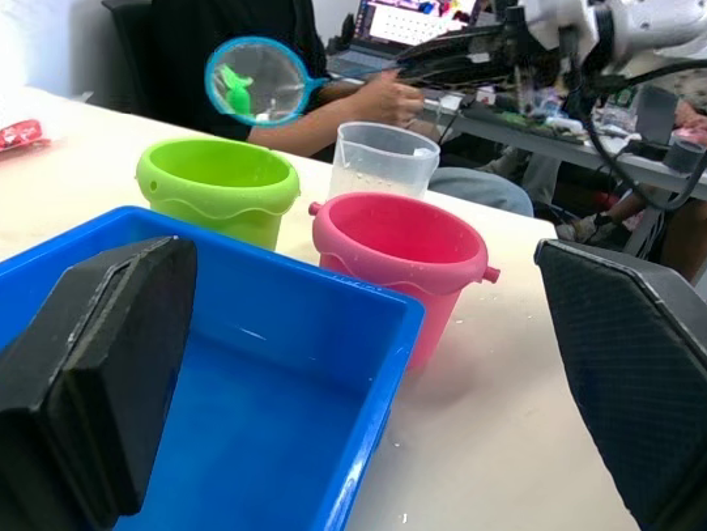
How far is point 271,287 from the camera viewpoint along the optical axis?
289 mm

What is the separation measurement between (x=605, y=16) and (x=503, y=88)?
75 millimetres

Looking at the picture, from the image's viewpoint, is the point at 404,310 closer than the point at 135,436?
No

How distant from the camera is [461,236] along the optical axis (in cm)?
34.7

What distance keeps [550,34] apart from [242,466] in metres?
0.312

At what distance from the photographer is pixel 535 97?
35.4cm

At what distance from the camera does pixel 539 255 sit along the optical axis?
10.1 centimetres

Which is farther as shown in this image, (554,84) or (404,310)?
(554,84)

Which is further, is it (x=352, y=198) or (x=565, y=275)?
(x=352, y=198)

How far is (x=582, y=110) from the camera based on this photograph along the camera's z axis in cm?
35.9

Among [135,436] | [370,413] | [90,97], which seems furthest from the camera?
[90,97]

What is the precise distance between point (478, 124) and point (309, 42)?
0.407 m

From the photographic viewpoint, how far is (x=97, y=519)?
64mm

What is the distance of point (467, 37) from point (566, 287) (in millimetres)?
305

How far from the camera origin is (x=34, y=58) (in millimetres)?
769

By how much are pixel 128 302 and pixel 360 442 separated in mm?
140

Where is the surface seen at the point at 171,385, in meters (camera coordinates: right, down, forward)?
(-0.030, 0.020, 0.083)

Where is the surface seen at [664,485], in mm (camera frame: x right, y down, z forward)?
(40, 28, 65)

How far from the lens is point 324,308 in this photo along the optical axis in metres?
0.283

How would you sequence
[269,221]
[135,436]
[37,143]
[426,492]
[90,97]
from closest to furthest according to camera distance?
[135,436] < [426,492] < [269,221] < [37,143] < [90,97]

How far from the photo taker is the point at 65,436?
5.6 cm

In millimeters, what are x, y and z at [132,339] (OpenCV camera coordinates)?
(-29, 10, 65)

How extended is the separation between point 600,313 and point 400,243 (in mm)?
297
